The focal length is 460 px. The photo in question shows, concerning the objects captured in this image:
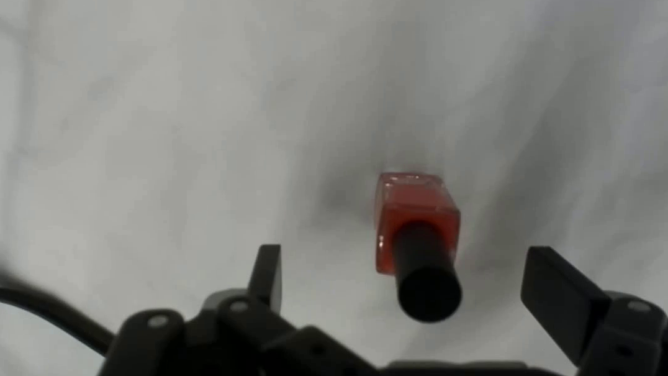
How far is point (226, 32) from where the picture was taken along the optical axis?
18.6cm

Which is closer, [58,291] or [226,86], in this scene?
[226,86]

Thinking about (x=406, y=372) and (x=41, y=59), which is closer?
(x=406, y=372)

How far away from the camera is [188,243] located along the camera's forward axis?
0.215m

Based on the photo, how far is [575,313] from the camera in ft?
0.428

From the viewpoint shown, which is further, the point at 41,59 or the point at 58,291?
the point at 58,291

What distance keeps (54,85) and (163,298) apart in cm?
11.1

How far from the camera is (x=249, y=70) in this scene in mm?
190

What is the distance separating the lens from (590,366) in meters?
0.088

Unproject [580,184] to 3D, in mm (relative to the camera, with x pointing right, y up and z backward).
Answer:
(101, 1, -191)

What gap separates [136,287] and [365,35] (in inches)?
6.39

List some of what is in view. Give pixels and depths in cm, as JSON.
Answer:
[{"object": "white cloth", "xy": [167, 157], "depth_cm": 20.4}, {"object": "red nail polish bottle", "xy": [415, 205], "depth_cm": 15.7}]

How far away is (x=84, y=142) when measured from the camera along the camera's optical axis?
8.06 inches

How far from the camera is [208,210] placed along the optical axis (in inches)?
8.23

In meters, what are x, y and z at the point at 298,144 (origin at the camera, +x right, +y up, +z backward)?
(-0.015, 0.019, -0.197)

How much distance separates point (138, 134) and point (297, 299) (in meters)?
0.105

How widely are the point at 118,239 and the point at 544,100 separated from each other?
0.654ft

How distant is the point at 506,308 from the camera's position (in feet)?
0.683
